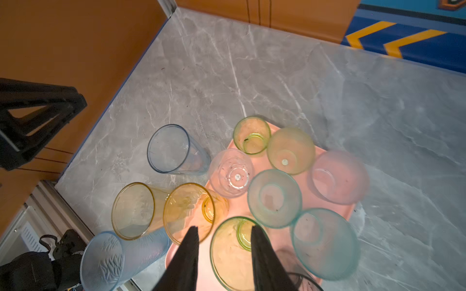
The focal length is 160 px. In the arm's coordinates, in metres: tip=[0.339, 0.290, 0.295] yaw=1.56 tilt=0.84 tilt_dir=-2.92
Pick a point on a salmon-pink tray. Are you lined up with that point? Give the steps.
Salmon-pink tray: at (279, 235)
Spot straight below the gripper: (254, 217)
Error right in the picture ≈ 0.037 m
Error up in the picture ≈ -0.038 m
Picture right, in the arm's axes = (cos(yaw), sin(yaw)) = (cos(1.56), sin(1.56)) = (0.011, 1.000)
Picture up, in the arm's axes = (-sin(yaw), cos(yaw)) = (-1.000, 0.011)
Move = error right × picture right + error up × picture up = 0.037 × (0.011, 1.000) + (-0.038) × (-1.000, 0.011) = (0.038, 0.037) m
Target = tip + move = (0.339, 0.290) + (0.038, 0.037) = (0.377, 0.327) m
Length of the move = √(0.038² + 0.037²) = 0.053 m
Lined up (within 0.02 m)? 0.053 ≥ 0.02, so no
